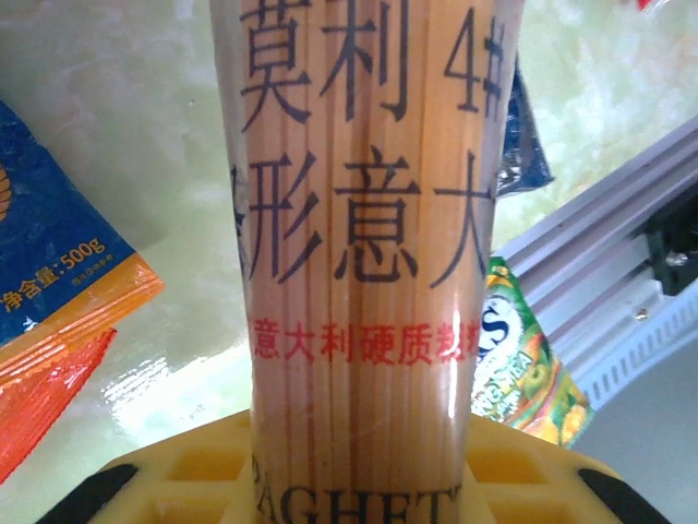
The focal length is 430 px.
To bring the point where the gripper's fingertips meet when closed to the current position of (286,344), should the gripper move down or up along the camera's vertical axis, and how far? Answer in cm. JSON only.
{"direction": "up", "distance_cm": 1.9}

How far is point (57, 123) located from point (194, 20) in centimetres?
7.0

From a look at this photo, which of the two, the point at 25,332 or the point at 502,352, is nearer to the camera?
the point at 25,332

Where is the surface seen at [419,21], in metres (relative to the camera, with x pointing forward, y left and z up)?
(0.051, -0.009, 0.029)

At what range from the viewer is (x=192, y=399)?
0.206 m

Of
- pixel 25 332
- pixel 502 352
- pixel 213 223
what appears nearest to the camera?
pixel 25 332

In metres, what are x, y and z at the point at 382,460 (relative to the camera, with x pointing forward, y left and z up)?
(0.055, -0.004, -0.026)

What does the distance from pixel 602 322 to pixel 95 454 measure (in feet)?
1.101

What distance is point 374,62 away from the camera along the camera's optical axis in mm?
52

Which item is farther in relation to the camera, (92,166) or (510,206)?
(510,206)

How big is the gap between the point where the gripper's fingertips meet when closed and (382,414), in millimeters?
42

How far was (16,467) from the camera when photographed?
16.8 centimetres

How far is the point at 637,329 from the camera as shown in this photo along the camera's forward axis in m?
0.341

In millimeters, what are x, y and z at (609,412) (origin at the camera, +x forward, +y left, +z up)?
(345, -212, -122)

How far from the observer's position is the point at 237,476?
0.063 metres

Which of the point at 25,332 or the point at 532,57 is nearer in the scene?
the point at 25,332

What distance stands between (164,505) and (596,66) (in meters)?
0.326

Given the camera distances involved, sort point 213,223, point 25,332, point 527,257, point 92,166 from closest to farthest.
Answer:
point 25,332
point 92,166
point 213,223
point 527,257

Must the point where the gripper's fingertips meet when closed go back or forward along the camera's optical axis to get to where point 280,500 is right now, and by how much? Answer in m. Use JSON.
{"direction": "back", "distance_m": 0.039}

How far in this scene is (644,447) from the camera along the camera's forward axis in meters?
0.375

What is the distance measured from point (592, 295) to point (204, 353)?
27.1 centimetres

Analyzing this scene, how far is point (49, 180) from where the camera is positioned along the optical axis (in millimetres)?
152

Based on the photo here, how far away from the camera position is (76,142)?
17.0 cm

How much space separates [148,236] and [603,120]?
0.289 metres

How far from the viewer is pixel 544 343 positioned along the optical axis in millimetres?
265

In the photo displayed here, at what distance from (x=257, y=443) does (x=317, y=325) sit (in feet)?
0.066

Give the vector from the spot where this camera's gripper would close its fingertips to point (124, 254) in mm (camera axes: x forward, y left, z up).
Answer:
(58, 82, 32)
